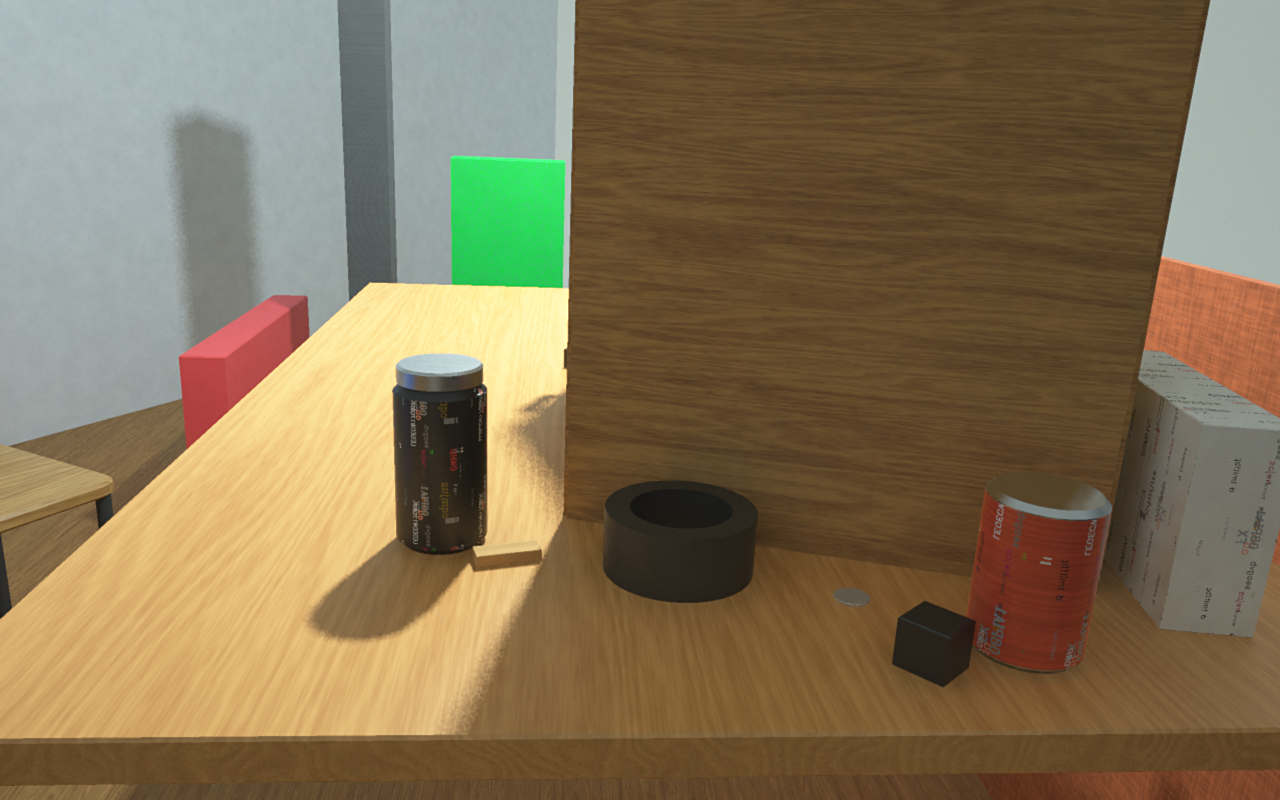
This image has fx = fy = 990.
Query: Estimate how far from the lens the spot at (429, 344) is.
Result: approx. 1.388 m
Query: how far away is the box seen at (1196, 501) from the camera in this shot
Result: approx. 0.652 m
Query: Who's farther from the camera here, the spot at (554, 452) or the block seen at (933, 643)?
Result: the spot at (554, 452)
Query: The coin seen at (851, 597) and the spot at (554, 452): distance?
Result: approx. 0.371 m
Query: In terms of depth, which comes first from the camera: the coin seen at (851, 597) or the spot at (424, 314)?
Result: the coin seen at (851, 597)
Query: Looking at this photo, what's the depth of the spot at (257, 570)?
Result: approx. 0.706 m
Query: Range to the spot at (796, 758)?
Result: approx. 0.551 m
